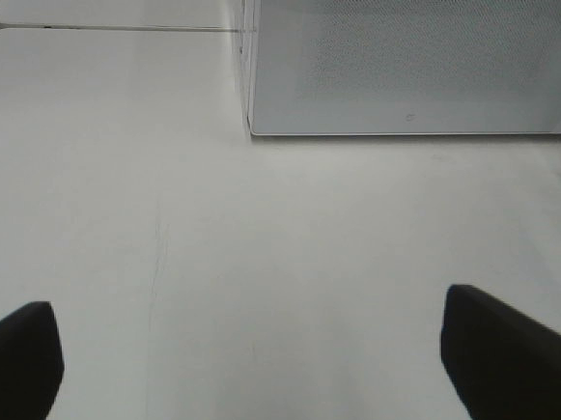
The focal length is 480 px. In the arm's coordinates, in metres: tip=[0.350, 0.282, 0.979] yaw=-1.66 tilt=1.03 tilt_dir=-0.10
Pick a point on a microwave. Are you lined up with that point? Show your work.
Microwave: pixel (331, 67)
Where the gripper would land if lowered vertically: below the image
Error right in the image ≈ 0.086 m
Error up in the image ≈ 0.357 m
Image right, in the arm's axes = (cos(yaw), sin(yaw)) = (cos(-1.66), sin(-1.66)) = (-0.089, -0.996)
Image up, in the arm's axes = (-sin(yaw), cos(yaw)) = (0.996, -0.089)
Move = error right * image right + error up * image up = 0.086 * (-0.089, -0.996) + 0.357 * (0.996, -0.089) = (0.348, -0.117) m
Goal = tip + move = (0.350, 0.282) + (0.348, -0.117) = (0.698, 0.165) m
Length of the move = sqrt(0.348^2 + (-0.117)^2) = 0.367 m
Lined up (within 0.02 m)? 0.367 >= 0.02, so no
